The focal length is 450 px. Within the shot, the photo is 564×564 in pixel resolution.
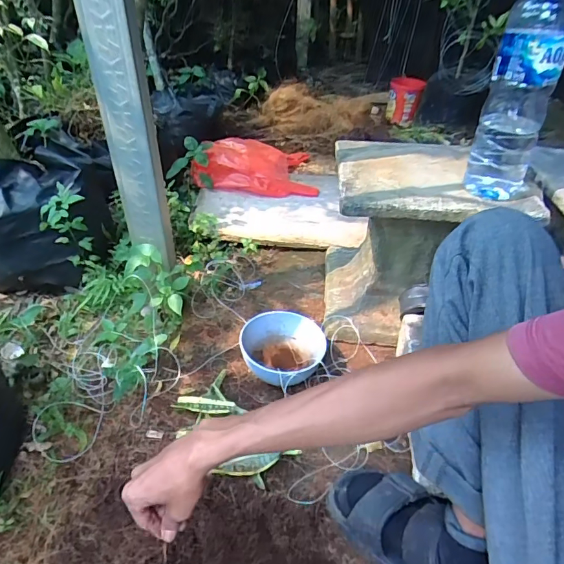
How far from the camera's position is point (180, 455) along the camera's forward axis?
0.41m

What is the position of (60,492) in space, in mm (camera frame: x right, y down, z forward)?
(-314, 297, 627)

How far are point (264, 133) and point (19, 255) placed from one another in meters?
1.11

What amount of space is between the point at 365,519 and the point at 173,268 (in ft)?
1.66

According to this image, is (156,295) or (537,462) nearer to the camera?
(537,462)

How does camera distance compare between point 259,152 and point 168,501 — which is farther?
point 259,152

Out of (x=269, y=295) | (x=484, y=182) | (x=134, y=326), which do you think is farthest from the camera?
(x=269, y=295)

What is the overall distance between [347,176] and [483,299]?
1.309ft

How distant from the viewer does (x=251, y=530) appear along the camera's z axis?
0.57 meters

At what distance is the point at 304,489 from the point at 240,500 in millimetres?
101

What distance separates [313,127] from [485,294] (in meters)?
1.39

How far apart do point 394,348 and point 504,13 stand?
1324 mm

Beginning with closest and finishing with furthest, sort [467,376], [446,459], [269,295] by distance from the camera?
[467,376]
[446,459]
[269,295]

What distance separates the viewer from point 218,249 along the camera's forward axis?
110.2cm

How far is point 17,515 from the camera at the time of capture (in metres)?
0.60

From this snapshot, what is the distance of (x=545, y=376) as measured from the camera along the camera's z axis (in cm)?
30.7

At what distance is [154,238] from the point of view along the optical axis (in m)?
0.81

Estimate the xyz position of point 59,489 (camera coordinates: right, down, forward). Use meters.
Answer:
(-0.317, 0.294, 0.630)

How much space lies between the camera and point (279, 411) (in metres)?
0.41

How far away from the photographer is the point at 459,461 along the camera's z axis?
1.601 ft

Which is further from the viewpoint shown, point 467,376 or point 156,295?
point 156,295

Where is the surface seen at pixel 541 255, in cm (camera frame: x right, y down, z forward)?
(23.8, -2.5, 43.3)

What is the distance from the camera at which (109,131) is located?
0.70m
